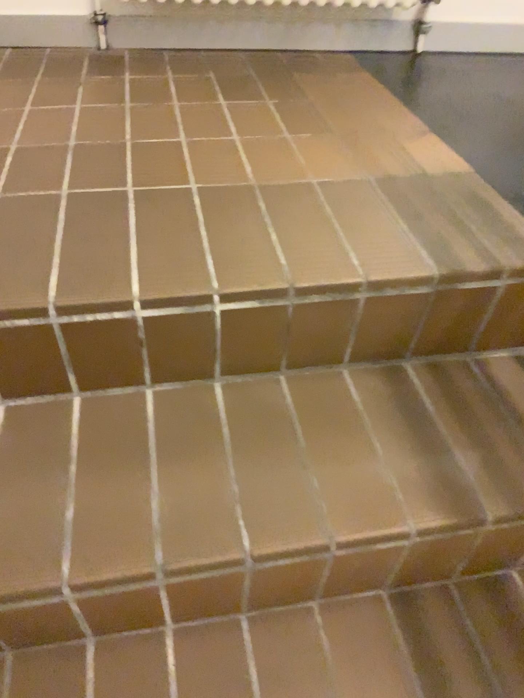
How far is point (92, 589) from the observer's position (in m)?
0.67

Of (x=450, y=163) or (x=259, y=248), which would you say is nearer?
(x=259, y=248)

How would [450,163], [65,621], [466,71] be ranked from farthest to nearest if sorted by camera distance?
[466,71], [450,163], [65,621]

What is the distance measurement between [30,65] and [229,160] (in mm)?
748

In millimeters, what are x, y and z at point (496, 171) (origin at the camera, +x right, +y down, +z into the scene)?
(436, -314, 1080)

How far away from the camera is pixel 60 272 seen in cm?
79

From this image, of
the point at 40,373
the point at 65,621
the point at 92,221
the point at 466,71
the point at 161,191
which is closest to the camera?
the point at 65,621

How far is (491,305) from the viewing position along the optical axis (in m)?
0.88

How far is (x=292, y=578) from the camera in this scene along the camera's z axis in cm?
77

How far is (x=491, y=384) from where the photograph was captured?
3.03 feet

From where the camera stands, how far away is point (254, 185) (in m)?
1.00

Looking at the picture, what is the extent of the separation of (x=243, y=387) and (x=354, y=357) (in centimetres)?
19

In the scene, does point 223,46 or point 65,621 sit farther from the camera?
point 223,46

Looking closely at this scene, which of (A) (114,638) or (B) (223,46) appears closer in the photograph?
(A) (114,638)

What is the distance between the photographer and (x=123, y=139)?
3.73ft

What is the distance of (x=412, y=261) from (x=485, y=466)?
0.99 ft

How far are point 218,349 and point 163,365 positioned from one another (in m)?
0.09

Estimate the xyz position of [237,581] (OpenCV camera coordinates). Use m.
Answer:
(-0.03, 0.30, 0.74)

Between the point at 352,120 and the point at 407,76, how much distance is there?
377 mm

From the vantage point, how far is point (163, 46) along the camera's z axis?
161 cm

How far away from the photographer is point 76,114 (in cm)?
122

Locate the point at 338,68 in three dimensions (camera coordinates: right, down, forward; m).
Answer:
(0.20, -0.72, 1.53)

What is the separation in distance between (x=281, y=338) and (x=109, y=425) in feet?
0.91
